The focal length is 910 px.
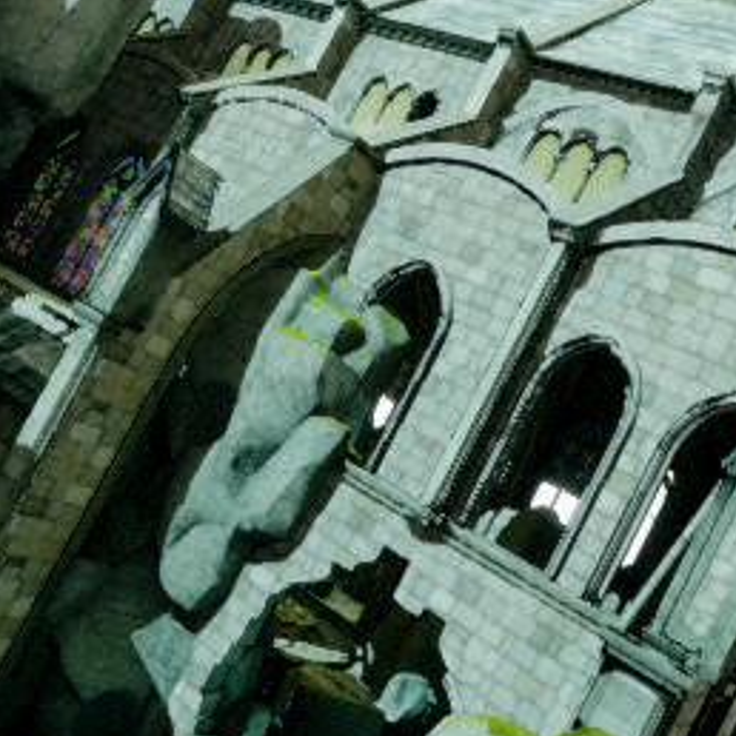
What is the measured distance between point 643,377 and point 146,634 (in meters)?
11.6

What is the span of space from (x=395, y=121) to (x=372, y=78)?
10353mm

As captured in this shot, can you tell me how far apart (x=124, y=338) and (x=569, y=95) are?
12.9 m

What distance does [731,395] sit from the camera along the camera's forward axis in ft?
50.8

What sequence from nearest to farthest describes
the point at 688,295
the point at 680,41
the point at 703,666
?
the point at 703,666, the point at 688,295, the point at 680,41

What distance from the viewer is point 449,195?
789 inches

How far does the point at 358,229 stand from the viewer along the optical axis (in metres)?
21.1

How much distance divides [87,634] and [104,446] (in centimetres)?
402

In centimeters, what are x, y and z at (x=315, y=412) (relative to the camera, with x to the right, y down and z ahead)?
(-102, 91, 1906)

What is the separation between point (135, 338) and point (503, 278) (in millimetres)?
7395

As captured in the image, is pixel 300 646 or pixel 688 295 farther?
pixel 300 646

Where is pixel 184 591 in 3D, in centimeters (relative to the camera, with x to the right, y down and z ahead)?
(-374, 465, 1940)

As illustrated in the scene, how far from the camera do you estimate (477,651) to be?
1646cm

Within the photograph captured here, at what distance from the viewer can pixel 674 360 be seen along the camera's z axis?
53.6ft

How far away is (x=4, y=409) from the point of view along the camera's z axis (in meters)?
19.2

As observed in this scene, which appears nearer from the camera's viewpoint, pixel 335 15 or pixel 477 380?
pixel 477 380

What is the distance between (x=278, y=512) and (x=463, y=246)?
6.77 meters

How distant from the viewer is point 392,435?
18876mm

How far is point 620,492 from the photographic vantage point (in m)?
16.2

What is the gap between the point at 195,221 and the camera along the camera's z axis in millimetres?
17802

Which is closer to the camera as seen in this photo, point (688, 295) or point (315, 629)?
point (688, 295)

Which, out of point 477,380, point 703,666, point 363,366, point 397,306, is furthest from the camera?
point 397,306

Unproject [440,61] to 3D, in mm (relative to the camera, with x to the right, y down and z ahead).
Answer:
(2131, -8637, 25543)
